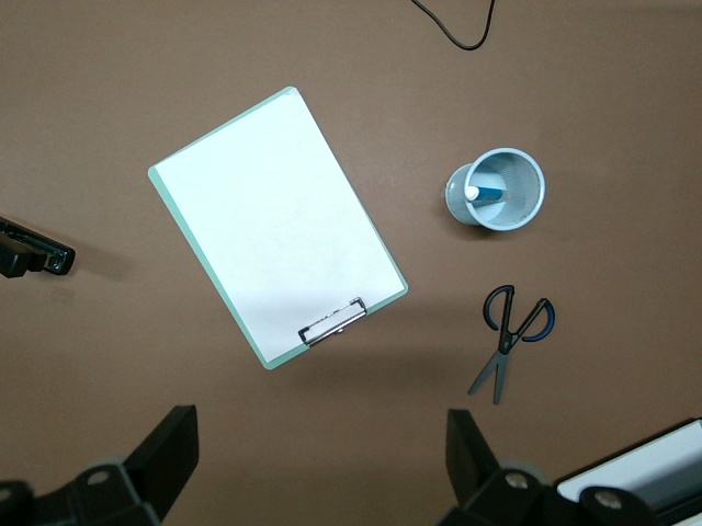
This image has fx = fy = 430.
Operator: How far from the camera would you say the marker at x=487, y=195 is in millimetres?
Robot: 507 millimeters
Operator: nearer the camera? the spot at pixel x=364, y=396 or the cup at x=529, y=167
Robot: the cup at x=529, y=167
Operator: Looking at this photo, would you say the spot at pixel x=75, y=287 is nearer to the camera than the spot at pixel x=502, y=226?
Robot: nope
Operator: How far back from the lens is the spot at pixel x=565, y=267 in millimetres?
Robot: 566 millimeters
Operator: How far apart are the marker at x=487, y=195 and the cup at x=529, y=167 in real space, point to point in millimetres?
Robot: 59 millimeters
